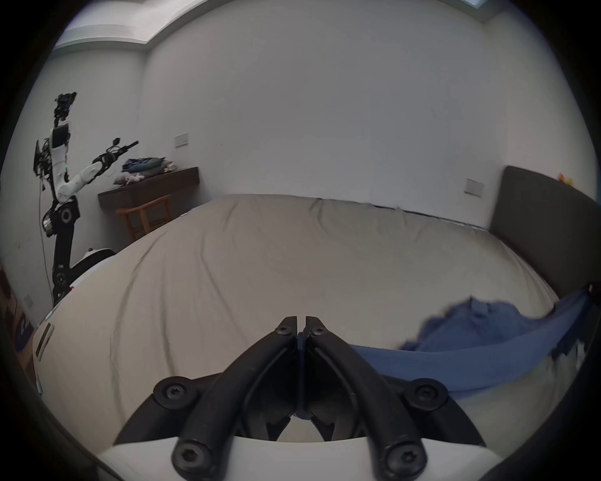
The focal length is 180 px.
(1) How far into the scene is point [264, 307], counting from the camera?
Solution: Its depth is about 34.9 cm.
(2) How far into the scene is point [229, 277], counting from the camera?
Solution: Its depth is about 42.6 cm.
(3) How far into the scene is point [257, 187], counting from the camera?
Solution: Its depth is about 114.5 cm.
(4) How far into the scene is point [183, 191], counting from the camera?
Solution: Its depth is about 131.0 cm.
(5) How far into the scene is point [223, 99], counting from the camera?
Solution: Its depth is about 89.1 cm.
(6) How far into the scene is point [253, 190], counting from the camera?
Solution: Its depth is about 116.1 cm.
